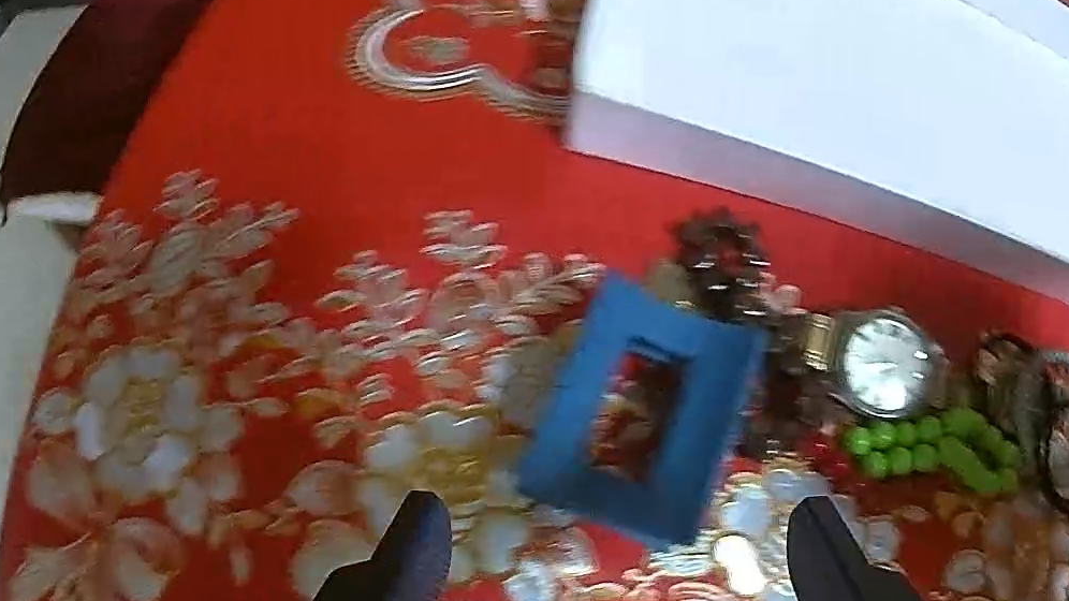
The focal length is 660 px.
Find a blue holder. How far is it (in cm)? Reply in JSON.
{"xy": [717, 358], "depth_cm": 17.7}
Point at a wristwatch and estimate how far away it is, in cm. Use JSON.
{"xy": [883, 368], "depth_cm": 20.1}
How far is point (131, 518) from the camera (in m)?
0.15
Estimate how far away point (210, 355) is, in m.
0.18
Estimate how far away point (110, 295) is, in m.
0.17
